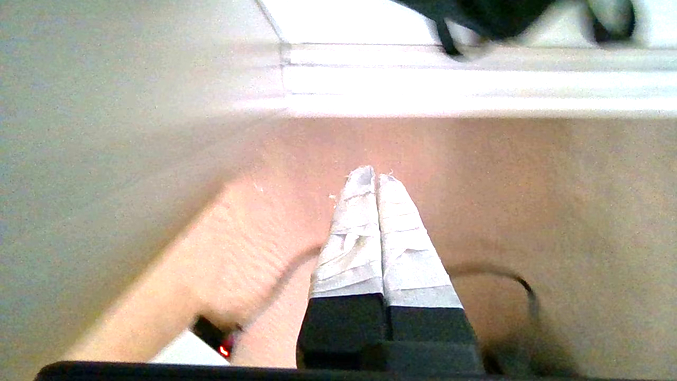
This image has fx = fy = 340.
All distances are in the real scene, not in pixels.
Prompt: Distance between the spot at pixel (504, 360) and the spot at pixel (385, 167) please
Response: 475 millimeters

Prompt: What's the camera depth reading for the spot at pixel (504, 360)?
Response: 699 millimeters

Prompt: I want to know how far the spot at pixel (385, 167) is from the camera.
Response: 612 millimeters

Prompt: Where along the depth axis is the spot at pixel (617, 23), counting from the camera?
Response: 526 millimeters

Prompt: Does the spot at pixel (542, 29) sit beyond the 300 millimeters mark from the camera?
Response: Yes

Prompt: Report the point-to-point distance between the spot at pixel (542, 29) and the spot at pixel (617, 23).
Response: 119 millimeters

